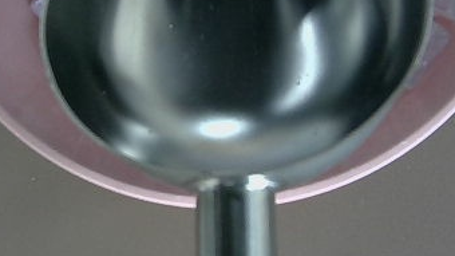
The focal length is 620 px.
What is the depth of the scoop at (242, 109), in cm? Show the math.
Real size ≈ 6.6 cm
Endpoints: (46, 56), (361, 142)
Size in the image = √((361 - 46)² + (142 - 56)²) = 327 px
Depth = focal length · real size / size in the image = 620 · 6.6 / 327 = 12.5 cm
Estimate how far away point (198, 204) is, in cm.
11.1
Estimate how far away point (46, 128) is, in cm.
18.9
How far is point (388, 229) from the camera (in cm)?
27.0
